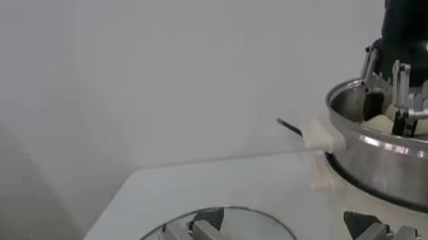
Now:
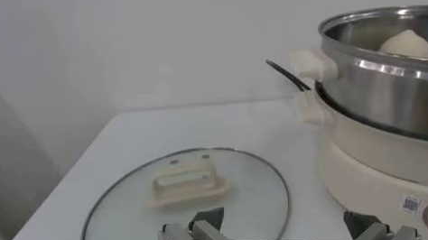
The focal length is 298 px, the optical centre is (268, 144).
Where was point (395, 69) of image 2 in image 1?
[398, 147]
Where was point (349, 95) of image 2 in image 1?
[358, 167]
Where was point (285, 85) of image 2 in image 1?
[296, 139]
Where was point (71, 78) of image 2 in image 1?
[94, 139]
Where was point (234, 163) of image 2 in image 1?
[248, 223]
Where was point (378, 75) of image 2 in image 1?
[383, 151]
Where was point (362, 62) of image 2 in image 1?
[367, 139]
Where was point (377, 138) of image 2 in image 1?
[388, 209]
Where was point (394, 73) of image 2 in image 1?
[398, 151]
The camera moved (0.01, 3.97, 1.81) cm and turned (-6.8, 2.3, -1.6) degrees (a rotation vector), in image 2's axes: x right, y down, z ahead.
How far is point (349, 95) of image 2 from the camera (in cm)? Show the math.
In image 1: (358, 167)
Lens distortion: small
With the camera's turn undone = (358, 167) rotated by (6.8, -2.3, 1.6) degrees = (345, 134)
Parallax in y = 134 - 95 = 39 px
Pixels from centre = 134 - 144 = -10 px
Depth = (focal length * move down - pixels from centre * move ahead) / parallax = (298 * 3.97 - (-10) * 1.81) / 39 = (1183.06 - (-18.1)) / 39 = 1201.16 / 39 = 30.8 cm
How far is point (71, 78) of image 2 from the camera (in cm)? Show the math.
In image 1: (94, 139)
Lens distortion: small
With the camera's turn undone = (94, 139) rotated by (6.8, -2.3, 1.6) degrees = (76, 98)
Parallax in y = 98 - 78 = 20 px
Pixels from centre = 98 - 144 = -46 px
Depth = (focal length * move down - pixels from centre * move ahead) / parallax = (298 * 3.97 - (-46) * 1.81) / 20 = (1183.06 - (-83.26)) / 20 = 1266.32 / 20 = 63.3 cm
